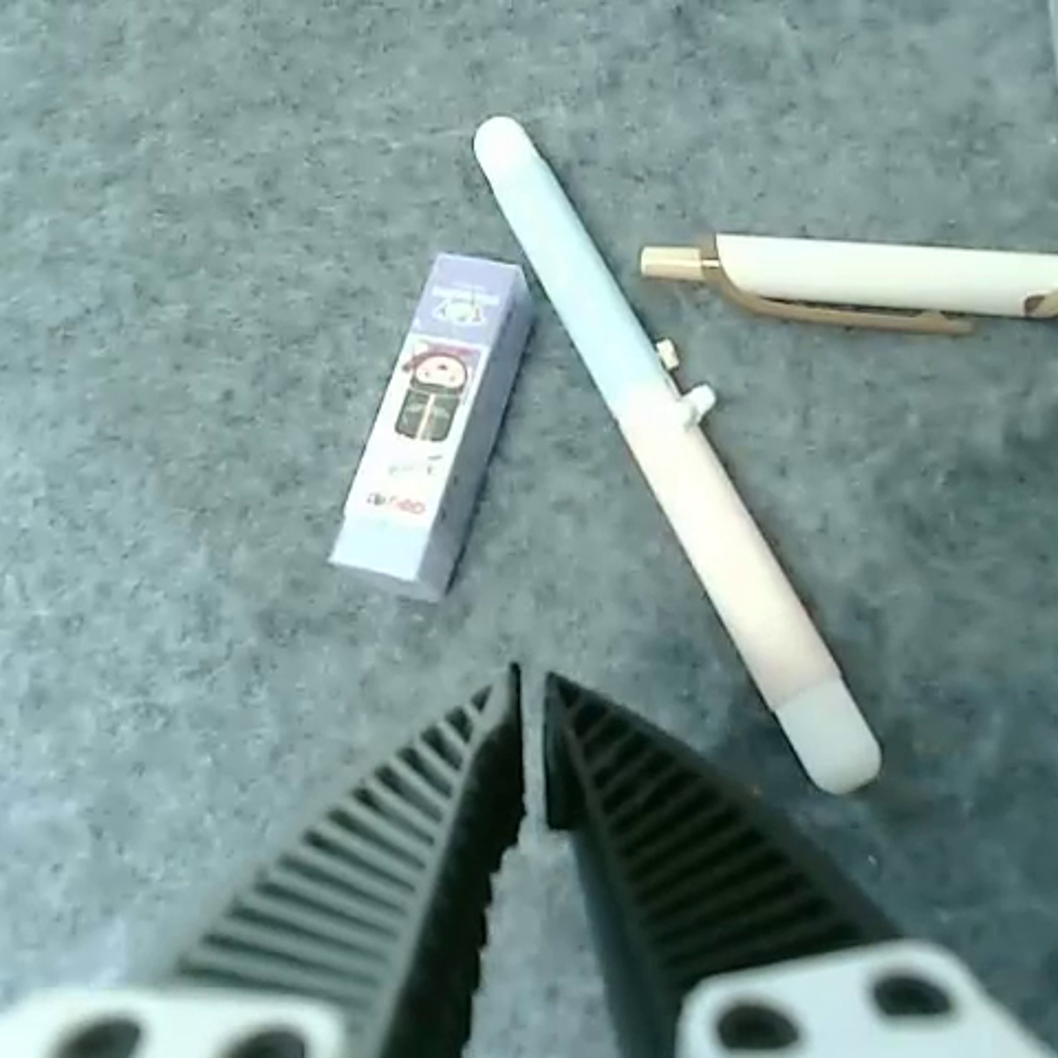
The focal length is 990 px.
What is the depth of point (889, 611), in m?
0.154
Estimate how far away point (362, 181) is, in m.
0.191
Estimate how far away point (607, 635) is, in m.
0.161
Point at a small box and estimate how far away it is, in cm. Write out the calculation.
Location: (417, 479)
Opposite edges: (387, 578), (486, 260)
Apparent size = √((486 - 387)² + (578 - 260)²) = 333 px
Actual size ≈ 5.7 cm
Depth = focal length × actual size / apparent size = 990 × 5.7 / 333 = 16.9 cm
